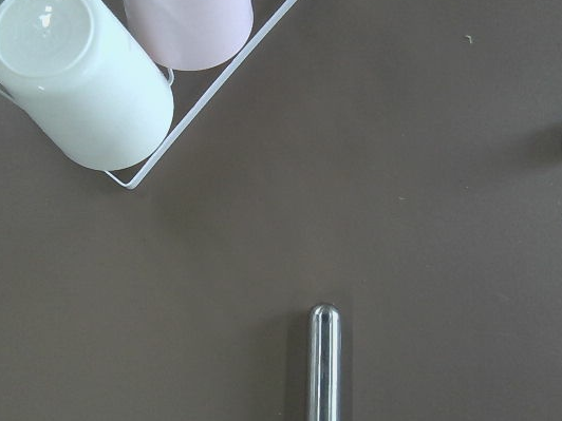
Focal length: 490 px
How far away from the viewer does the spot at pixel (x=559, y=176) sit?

approximately 383 millimetres

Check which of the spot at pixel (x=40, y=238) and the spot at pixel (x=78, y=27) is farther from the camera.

the spot at pixel (x=40, y=238)

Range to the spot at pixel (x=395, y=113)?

approximately 383 millimetres

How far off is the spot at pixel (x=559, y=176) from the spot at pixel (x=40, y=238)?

approximately 395 millimetres

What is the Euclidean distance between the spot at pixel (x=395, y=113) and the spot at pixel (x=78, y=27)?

approximately 245 millimetres

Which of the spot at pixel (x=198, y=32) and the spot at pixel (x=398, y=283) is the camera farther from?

the spot at pixel (x=398, y=283)

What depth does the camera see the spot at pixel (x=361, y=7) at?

approximately 391 millimetres

